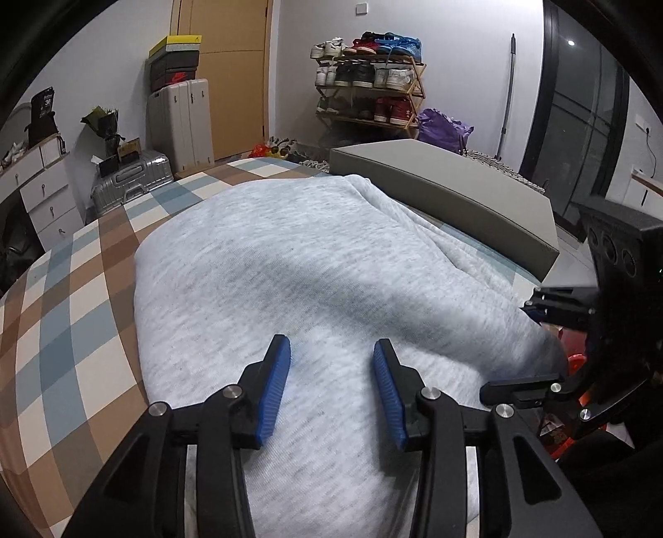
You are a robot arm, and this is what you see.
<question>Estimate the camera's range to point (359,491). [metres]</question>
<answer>About 0.078 metres.</answer>
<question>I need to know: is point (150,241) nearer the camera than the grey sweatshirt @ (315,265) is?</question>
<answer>no</answer>
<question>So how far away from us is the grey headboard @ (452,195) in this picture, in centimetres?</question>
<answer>Looks like 30.5 centimetres.</answer>
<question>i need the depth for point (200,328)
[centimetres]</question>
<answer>Around 12.6 centimetres.</answer>
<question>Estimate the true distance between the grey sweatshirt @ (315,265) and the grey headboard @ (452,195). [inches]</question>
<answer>10.2 inches</answer>
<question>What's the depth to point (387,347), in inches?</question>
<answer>It's roughly 4.4 inches from the lens.</answer>
